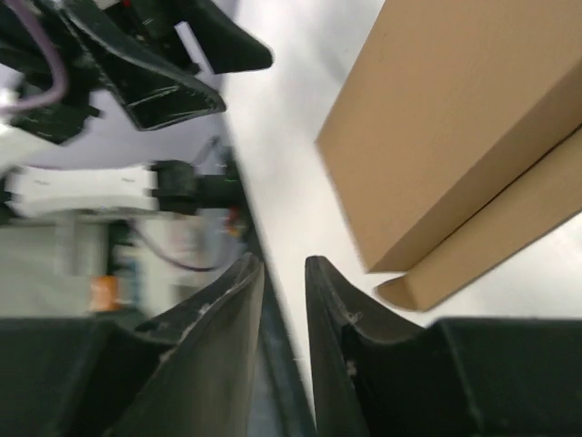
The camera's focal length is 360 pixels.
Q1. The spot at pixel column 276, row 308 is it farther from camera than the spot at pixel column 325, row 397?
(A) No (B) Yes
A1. B

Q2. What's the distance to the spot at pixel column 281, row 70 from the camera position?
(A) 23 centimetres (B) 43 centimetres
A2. B

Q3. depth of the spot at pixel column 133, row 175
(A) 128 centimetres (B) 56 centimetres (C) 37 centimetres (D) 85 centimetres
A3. B

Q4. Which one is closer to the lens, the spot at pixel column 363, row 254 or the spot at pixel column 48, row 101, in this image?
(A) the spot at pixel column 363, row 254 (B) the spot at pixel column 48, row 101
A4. A

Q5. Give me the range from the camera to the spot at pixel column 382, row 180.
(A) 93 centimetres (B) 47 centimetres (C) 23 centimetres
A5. C

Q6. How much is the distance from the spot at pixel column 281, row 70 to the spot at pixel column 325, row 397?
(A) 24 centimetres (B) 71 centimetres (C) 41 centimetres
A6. C

